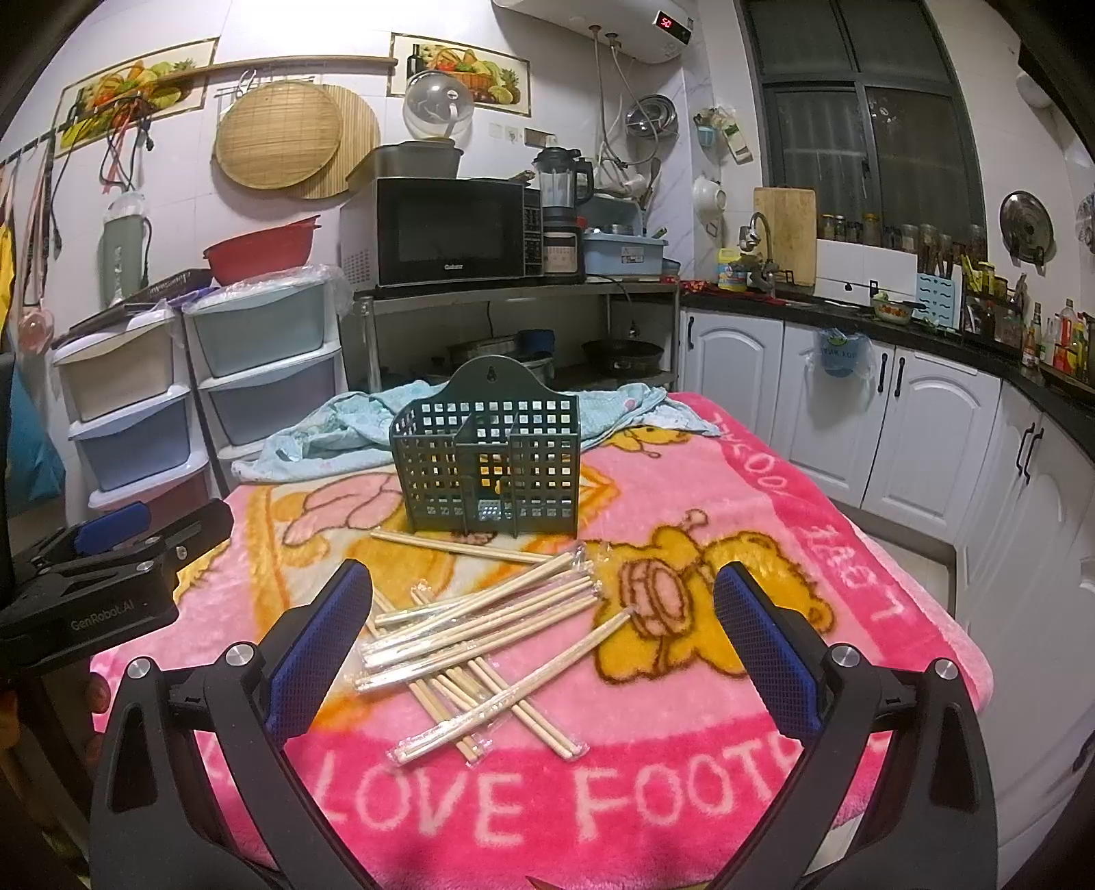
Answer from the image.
Q1. Rotating the image by a half turn, which half holds the light blue cloth @ (343, 437), right or left?
A1. right

Q2. To get the light blue cloth @ (343, 437) out of the picture by the longest sideways route, do I slide it left or right?
A2. right

